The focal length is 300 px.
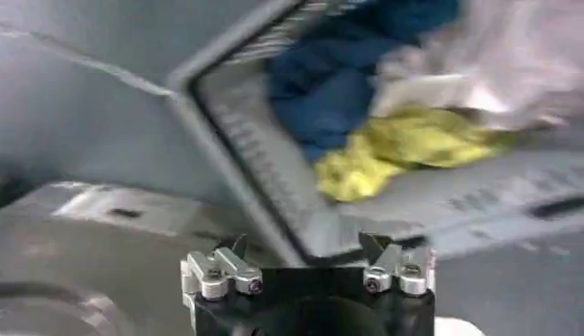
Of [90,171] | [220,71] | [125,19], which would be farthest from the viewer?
[90,171]

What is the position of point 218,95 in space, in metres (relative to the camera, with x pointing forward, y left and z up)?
(0.322, 0.080, 0.082)

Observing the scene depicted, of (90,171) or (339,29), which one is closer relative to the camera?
(339,29)

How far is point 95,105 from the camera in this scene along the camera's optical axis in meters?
0.580

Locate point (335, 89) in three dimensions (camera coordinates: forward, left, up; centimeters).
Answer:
(38.1, -5.4, 10.4)

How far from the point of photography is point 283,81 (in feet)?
1.260

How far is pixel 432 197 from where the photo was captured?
0.373 m

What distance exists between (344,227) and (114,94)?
48.4 centimetres

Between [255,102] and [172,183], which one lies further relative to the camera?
[172,183]

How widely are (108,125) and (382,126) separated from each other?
0.525 m

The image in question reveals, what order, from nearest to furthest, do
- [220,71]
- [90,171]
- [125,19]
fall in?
[220,71], [125,19], [90,171]

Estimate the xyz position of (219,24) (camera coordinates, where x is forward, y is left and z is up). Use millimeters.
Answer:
(474, 116, 233)

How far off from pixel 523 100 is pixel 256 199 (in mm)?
304

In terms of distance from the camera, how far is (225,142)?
32.3 centimetres

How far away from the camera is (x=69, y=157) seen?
654 mm

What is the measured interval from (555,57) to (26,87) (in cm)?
84.1

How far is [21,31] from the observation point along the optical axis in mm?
537

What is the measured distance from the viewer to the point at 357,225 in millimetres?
408

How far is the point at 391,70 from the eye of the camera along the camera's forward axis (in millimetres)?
371

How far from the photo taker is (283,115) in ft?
1.294

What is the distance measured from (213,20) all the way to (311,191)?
31.0 cm

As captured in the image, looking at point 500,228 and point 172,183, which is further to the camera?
point 172,183

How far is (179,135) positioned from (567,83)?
1.849 feet
